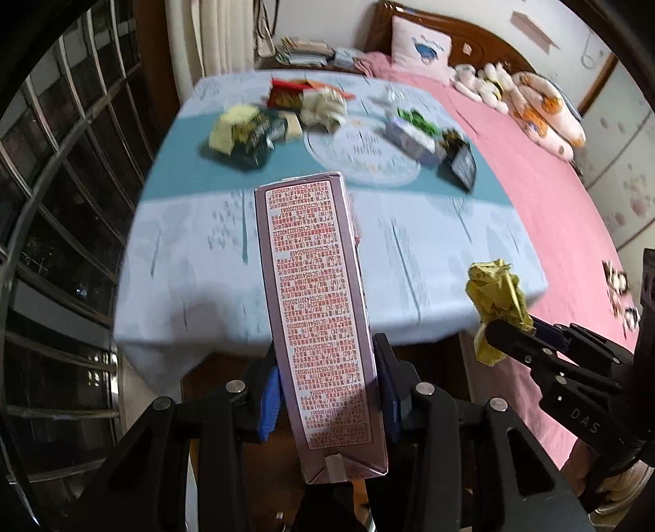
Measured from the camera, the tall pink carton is 9 centimetres away.
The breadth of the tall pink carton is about 4 centimetres.
